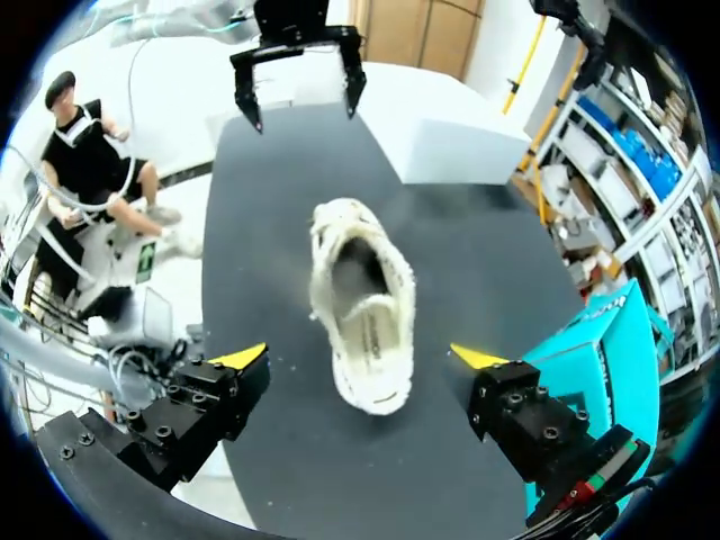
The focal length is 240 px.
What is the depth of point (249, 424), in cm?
20.2
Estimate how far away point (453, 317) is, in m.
0.300
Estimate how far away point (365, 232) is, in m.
0.245
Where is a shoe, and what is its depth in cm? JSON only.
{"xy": [363, 280], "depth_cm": 31.1}
